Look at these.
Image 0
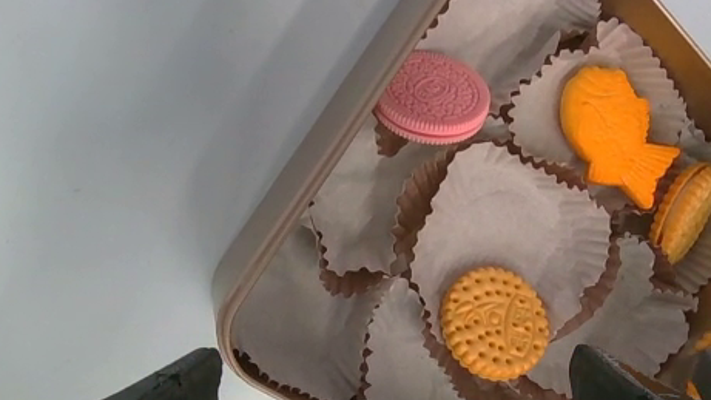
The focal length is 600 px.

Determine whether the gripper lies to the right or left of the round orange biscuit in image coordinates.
left

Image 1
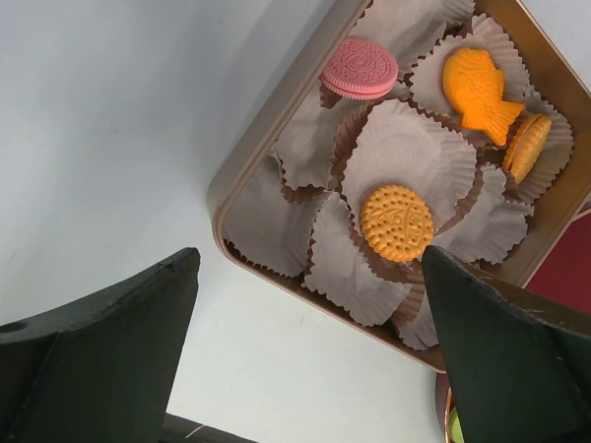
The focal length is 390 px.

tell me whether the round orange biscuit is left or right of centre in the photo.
right

